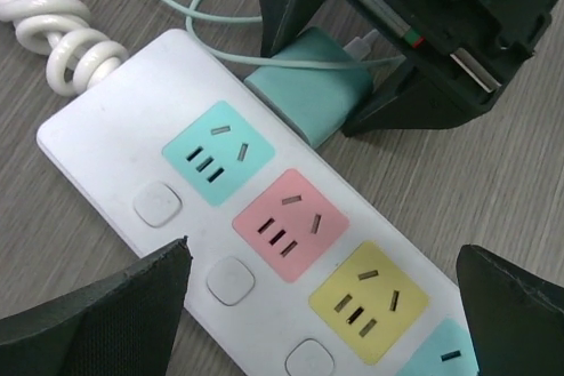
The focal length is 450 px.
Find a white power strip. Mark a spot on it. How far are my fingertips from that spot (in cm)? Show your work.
Where the fingertips would meet: at (327, 254), depth ≈ 14.9 cm
White power strip: at (330, 310), depth ≈ 16.6 cm
Forward = object depth - fingertip depth = 16.6 - 14.9 = 1.7 cm
Right of the fingertips ≈ 0.1 cm
Down from the fingertips ≈ 2.3 cm
Straight-line distance = √(forward² + right² + down²) = √(1.7² + 0.1² + 2.3²) = 2.9 cm
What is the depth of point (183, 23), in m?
0.23
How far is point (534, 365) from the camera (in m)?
0.10
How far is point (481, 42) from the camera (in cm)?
13.1
